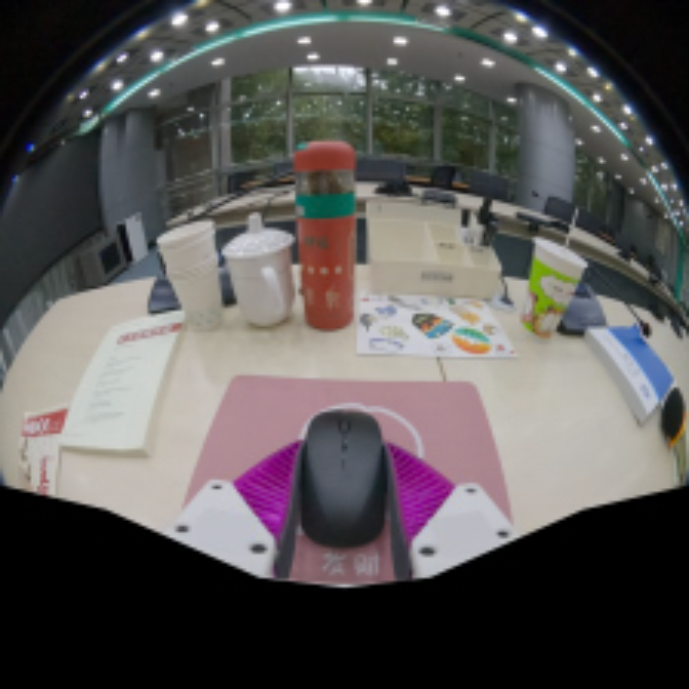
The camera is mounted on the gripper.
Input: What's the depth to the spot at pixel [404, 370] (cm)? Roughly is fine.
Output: 28 centimeters
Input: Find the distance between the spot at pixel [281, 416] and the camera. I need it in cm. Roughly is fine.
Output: 24 centimeters
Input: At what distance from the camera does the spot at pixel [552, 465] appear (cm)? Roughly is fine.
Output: 17 centimeters
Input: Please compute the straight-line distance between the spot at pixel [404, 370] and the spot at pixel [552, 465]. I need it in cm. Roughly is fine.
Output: 19 centimeters
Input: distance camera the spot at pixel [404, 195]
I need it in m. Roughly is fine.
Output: 1.27 meters
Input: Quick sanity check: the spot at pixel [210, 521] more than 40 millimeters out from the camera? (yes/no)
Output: yes
